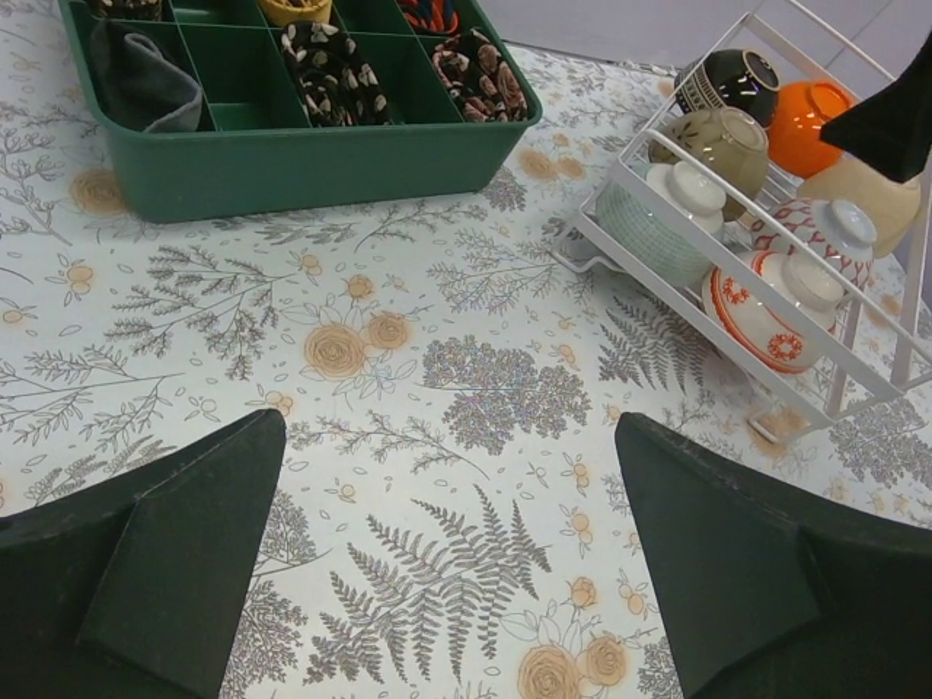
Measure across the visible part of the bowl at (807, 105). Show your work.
True size ~ 9.8 cm
Opposite edges: (798, 175), (819, 81)
Apparent size = sqrt((819 - 798)**2 + (175 - 81)**2) = 96 px
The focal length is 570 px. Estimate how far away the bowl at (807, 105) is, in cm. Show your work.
Depth = focal length * true size / apparent size = 570 * 9.8 / 96 = 58.2 cm
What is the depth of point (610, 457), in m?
0.412
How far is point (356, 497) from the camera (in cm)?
33.4
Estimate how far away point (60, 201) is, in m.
0.354
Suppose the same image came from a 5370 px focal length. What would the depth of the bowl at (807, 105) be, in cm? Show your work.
Depth = focal length * true size / apparent size = 5370 * 9.8 / 96 = 548.2 cm
